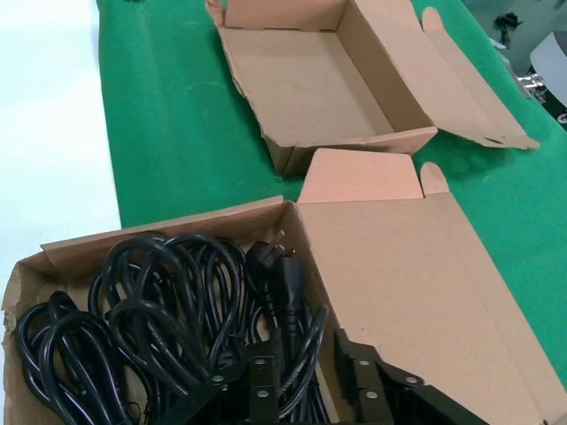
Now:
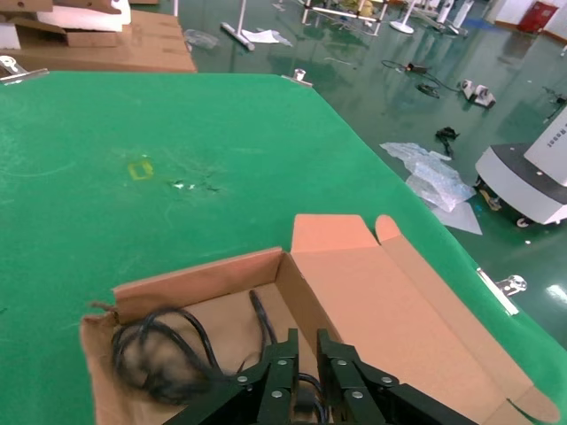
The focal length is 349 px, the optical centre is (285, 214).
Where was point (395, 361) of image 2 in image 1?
[424, 81]
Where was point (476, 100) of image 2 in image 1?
out of view
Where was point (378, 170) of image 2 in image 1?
out of view
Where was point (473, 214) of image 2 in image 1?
hidden
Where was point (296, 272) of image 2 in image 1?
[356, 12]
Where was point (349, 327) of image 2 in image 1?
[393, 51]
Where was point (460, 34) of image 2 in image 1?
out of view
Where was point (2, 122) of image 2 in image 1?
out of view
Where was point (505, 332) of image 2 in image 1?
[514, 103]
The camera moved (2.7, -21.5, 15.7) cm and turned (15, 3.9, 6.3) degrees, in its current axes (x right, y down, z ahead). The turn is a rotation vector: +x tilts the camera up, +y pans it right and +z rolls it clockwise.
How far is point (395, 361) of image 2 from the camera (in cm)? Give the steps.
In image 1: (424, 81)
Lens distortion: small
With the camera's turn undone = (424, 81) rotated by (-15, -3.9, -6.3) degrees = (380, 168)
Disparity in y = 168 − 361 = -193 px
Pixels from centre = 168 − 214 = -46 px
Depth = (focal length × move down − pixels from centre × move ahead) ÷ disparity = (349 × (-21.5) − (-46) × 15.7) ÷ (-193) = (-7503.5 − (-722.2)) ÷ (-193) = -6781.3 ÷ (-193) = 35.1 cm
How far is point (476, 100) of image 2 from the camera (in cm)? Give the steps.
In image 1: out of view, so can't triangulate
Depth ≈ 337.8 cm
